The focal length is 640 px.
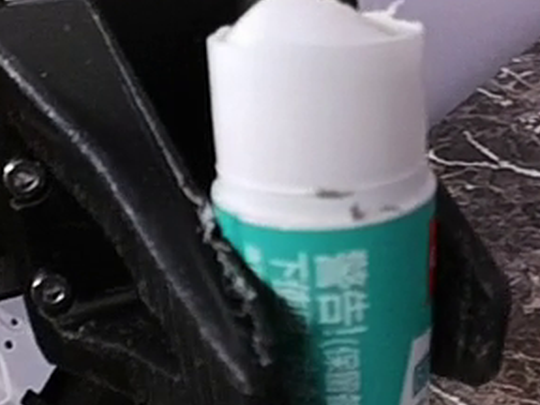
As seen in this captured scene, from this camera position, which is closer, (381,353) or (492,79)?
(381,353)

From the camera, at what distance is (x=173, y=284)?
2.47 inches

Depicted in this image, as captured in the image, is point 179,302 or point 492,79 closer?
point 179,302

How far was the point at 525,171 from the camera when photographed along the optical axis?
1.819ft

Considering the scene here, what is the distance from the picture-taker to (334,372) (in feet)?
0.206

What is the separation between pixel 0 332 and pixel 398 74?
0.415 m

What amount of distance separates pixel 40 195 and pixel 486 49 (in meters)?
0.756

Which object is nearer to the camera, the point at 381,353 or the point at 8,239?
the point at 381,353

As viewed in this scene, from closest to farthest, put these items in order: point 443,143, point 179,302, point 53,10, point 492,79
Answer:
point 179,302
point 53,10
point 443,143
point 492,79

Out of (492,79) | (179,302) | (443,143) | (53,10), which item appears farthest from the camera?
(492,79)

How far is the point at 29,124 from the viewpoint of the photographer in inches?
3.35

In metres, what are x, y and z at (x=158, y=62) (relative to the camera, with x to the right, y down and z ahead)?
(-0.021, -0.025, 0.115)

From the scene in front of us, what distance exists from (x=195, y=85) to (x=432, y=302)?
6.8 cm

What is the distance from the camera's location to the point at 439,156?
2.144 feet

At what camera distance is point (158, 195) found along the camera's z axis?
69 mm

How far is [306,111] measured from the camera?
0.056m

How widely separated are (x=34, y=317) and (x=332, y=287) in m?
0.071

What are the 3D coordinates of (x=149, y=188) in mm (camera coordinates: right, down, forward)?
(-13, -2, 70)

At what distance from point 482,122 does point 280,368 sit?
0.640m

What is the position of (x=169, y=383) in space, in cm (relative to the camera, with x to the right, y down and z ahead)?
(-1.2, 2.1, 7.4)

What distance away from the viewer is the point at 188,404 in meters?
0.069

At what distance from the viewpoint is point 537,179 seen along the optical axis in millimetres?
538
